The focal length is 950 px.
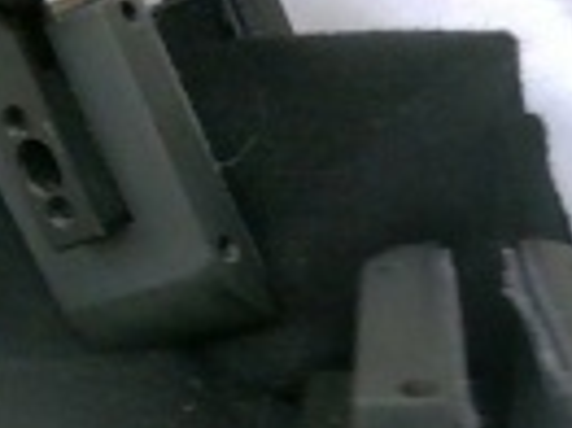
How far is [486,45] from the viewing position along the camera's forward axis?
4.27 inches

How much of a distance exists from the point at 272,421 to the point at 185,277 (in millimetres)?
17

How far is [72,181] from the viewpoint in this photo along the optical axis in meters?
0.095

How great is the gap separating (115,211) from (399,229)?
0.029 meters

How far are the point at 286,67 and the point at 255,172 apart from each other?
1.4cm

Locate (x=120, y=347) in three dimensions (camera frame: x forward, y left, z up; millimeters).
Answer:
(101, 17, -14)

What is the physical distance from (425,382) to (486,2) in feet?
0.401

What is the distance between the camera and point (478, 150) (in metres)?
0.103

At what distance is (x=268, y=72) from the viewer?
0.362ft

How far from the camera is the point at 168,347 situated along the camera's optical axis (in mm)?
101

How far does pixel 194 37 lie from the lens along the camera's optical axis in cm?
12.8

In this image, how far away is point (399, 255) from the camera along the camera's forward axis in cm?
9.6

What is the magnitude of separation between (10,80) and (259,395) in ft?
0.134

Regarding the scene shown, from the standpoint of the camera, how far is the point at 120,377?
9.6 cm

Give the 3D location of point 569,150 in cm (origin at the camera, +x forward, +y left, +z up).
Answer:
(15.4, -4.7, 1.1)

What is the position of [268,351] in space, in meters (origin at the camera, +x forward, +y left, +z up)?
(0.098, 0.002, -0.014)

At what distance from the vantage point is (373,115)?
0.105 m
